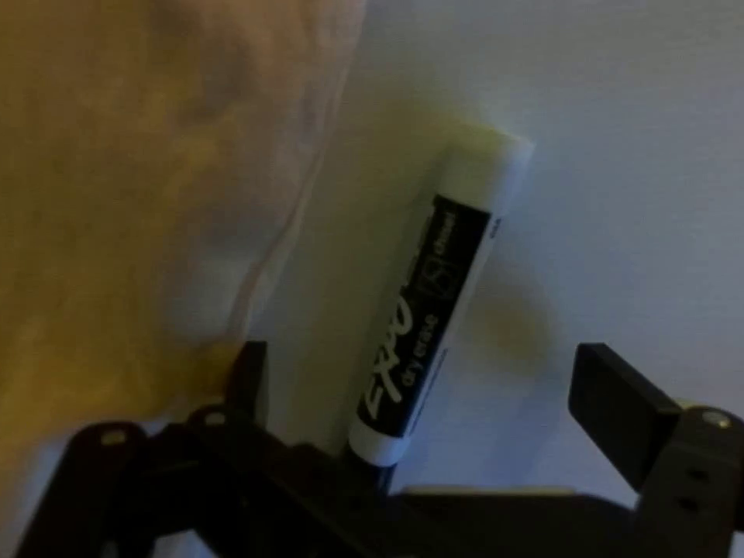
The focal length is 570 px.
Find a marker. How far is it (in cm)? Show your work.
Pixel: (482, 163)
Edge pixels: (399, 294), (462, 320)
Span in the image = sqrt((462 - 399)^2 + (320 - 294)^2) = 68 px
Physical span ≈ 1.7 cm
Depth = focal length * physical span / span in the image = 570 * 1.7 / 68 = 14.2 cm
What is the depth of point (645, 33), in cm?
13.7
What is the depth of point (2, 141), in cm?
12.7
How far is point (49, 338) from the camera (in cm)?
13.5
